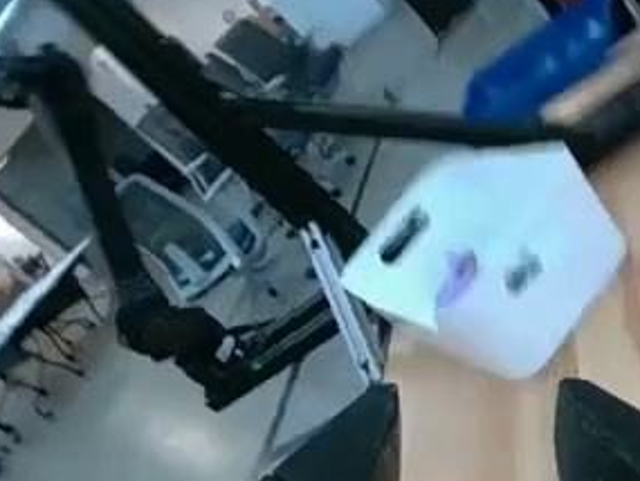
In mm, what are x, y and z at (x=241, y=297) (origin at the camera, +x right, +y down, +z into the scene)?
(-396, 302, 3843)

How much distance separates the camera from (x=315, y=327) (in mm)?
746

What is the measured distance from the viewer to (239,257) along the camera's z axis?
372.7 centimetres

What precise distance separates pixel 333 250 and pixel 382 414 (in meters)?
0.56

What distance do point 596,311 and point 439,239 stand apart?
0.582 feet

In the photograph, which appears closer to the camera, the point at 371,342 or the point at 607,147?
the point at 607,147

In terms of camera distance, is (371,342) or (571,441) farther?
(371,342)

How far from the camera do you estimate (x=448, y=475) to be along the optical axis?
44.3cm

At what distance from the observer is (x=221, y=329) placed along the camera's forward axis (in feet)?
2.65

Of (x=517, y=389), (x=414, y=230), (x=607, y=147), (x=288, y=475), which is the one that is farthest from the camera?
(x=414, y=230)

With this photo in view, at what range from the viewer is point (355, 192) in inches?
153.40

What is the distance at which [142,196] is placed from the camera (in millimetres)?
3687

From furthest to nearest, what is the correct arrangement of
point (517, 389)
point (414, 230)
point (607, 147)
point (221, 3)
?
1. point (221, 3)
2. point (414, 230)
3. point (607, 147)
4. point (517, 389)

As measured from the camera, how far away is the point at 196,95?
0.61 metres

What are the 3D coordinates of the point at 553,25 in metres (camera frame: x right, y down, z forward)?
(0.770, -0.705, 2.363)

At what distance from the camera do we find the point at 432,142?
59.0 cm

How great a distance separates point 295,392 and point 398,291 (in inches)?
98.76

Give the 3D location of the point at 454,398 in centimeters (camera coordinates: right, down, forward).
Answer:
(9.5, 11.1, 49.7)

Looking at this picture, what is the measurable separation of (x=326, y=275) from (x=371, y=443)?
56.0 cm

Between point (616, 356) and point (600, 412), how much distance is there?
1.133 ft

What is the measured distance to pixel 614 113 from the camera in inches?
21.79

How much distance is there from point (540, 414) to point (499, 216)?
0.20 metres

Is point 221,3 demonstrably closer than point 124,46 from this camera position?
No
